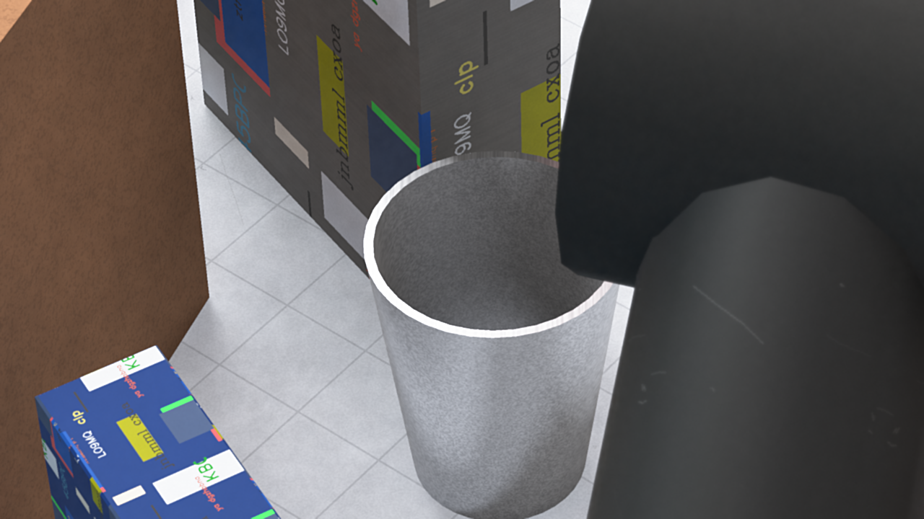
Along the camera's viewing axis, the cup near x=485, y=387 is 112.9 centimeters out.
Relative to the camera, the point at x=883, y=95 sits at a depth of 61.2 centimeters.
The distance from the camera to the point at x=197, y=244 comes out to 124.6 centimeters.
